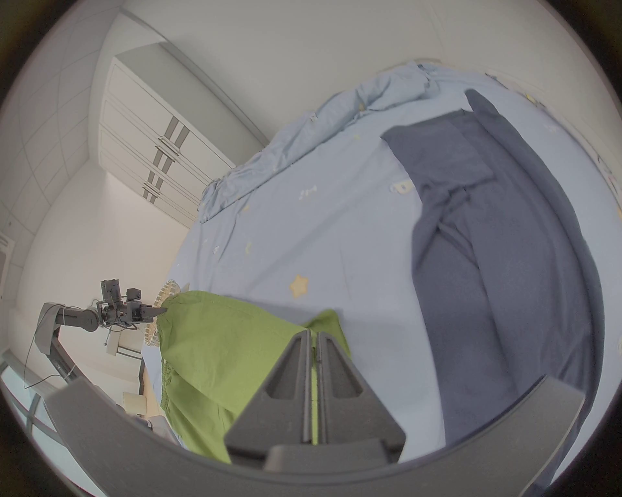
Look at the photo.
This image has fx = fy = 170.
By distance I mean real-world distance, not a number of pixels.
> The point at (336, 210) to the point at (424, 336), how far?
23.7 cm.
> The point at (188, 124) to the point at (211, 204), how far?
69.5 cm.
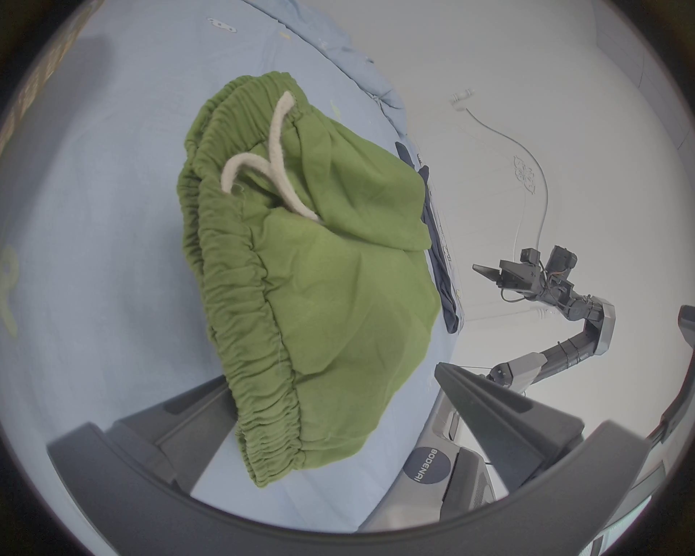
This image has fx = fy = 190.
> The point at (203, 360) to the point at (181, 284), how far?
4.0 cm.
> The point at (474, 323) to the point at (494, 196), how far?
67.1 cm.
